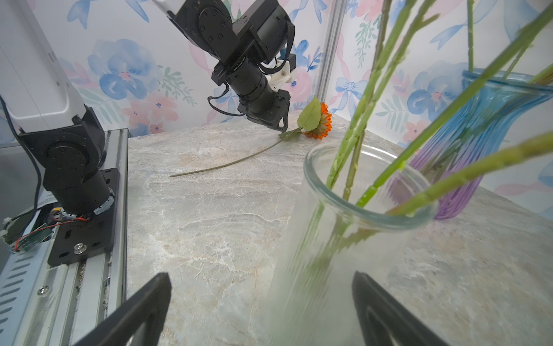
Along the line the hand is pointing, how far ahead of the fingertips does the vase seen at x=471, y=136 lie in cm? Digits only. 22.0
From the jaws, how far left or right is the vase seen at x=471, y=136 in cm? right by 32.0
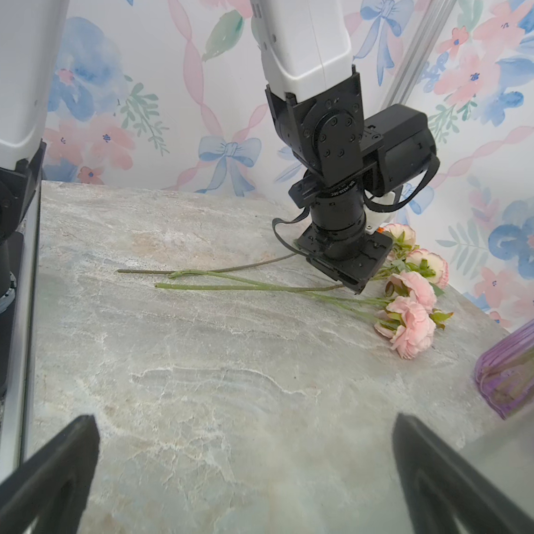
Along the line the hand is pointing, how far ahead of the fingertips does the vase seen at x=533, y=359 lie in cm? Digits only. 20.9
From the jaws, how far left or right is the vase seen at x=533, y=359 in cm? right by 33.8
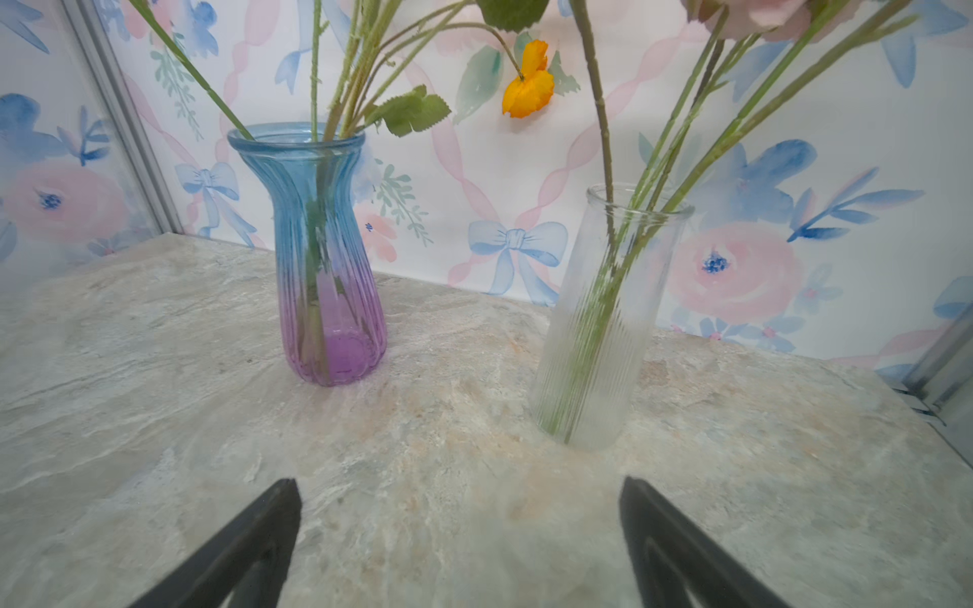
Along the line the hand is pointing, how far ahead of the fingertips does the vase seen at x=603, y=317 lie in cm? Digits only. 16.9
From the jaws, how far left or right is the vase seen at x=603, y=317 in cm? right by 11.3
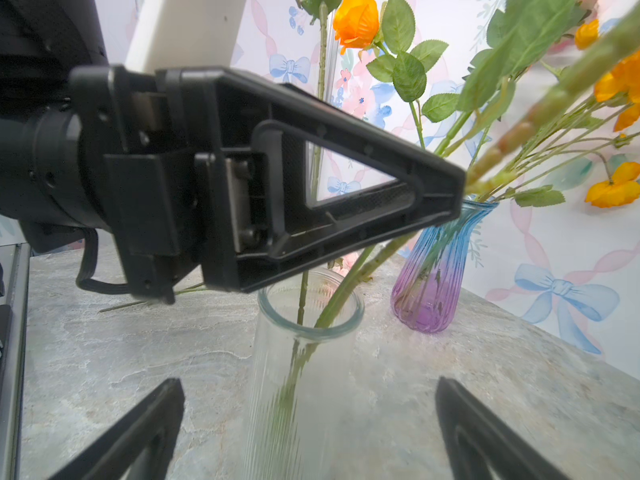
Along the line the hand is pointing, how far ahead of the fingertips does the vase seen at x=427, y=285 lie in cm? Digits only. 29.9
From the jaws, how far left or right is the vase seen at x=427, y=285 in cm? right by 19.8
